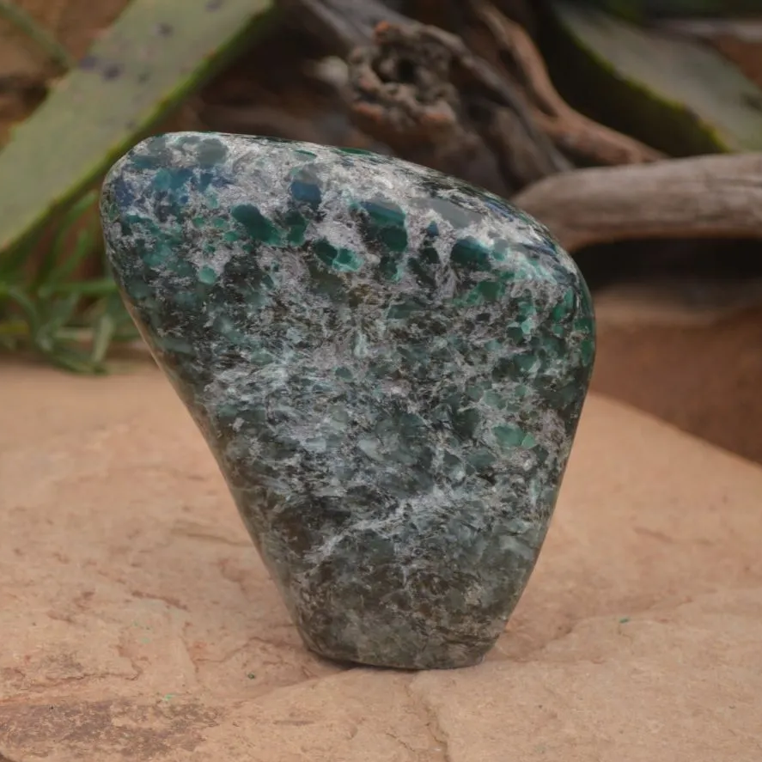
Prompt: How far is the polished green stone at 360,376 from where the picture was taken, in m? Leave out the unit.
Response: 0.360

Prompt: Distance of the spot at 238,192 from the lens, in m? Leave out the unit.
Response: 0.354

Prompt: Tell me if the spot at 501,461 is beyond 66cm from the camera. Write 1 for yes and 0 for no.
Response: 0

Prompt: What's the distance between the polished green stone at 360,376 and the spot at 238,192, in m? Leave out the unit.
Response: 0.044

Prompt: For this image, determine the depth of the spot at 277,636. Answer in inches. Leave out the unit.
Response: 15.4

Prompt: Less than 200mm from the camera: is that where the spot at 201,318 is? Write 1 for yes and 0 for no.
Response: 0

